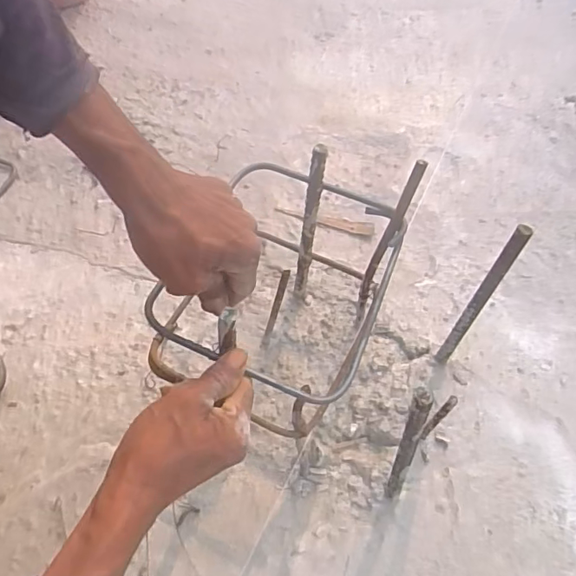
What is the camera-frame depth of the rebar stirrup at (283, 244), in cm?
47.1
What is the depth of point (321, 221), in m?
0.727
